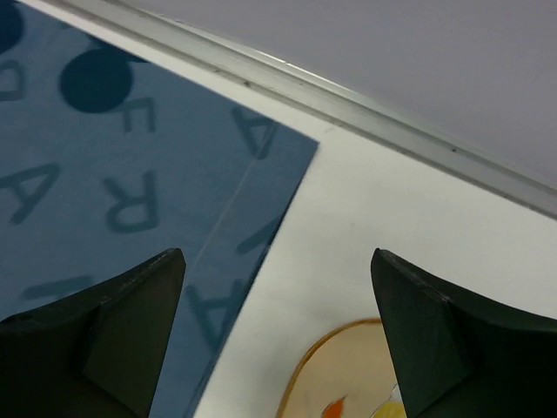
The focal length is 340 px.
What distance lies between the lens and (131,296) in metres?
0.10

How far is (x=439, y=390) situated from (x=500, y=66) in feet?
0.89

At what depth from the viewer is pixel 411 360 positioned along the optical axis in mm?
103

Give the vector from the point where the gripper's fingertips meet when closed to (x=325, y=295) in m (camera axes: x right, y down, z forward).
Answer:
(0.044, 0.057, 0.153)

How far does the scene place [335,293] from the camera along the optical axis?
0.30 m

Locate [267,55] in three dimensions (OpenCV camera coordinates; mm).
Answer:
(-8, -160, 358)

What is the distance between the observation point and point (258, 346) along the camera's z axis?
28.5 cm

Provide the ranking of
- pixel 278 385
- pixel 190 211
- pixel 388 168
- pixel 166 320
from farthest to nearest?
1. pixel 388 168
2. pixel 190 211
3. pixel 278 385
4. pixel 166 320

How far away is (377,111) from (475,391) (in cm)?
33.1

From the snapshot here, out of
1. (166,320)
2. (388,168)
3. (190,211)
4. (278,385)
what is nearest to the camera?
(166,320)

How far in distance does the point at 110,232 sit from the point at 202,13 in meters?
0.23

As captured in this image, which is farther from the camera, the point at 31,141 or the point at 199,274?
the point at 31,141

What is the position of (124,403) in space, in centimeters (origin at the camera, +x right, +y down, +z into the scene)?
(-4.2, 5.4, 9.3)

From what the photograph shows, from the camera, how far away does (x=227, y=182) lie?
0.32m

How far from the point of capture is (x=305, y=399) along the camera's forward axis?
0.868 feet

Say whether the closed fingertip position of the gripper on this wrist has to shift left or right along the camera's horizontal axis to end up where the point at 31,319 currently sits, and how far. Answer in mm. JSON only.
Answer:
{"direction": "left", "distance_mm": 53}

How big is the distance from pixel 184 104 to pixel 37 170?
148mm

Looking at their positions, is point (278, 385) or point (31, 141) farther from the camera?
point (31, 141)

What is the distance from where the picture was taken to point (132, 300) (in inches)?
3.86

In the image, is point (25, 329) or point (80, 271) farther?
point (80, 271)

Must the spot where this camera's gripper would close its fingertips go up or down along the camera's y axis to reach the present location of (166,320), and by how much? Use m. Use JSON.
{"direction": "down", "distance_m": 0.021}

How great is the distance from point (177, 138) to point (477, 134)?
0.29 m

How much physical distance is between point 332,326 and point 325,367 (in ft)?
0.11

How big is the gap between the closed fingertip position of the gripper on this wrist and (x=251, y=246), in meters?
0.16

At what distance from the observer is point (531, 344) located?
54 mm

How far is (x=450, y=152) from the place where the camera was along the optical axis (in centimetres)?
36.0

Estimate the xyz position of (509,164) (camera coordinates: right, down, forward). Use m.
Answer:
(0.245, -0.045, 0.354)
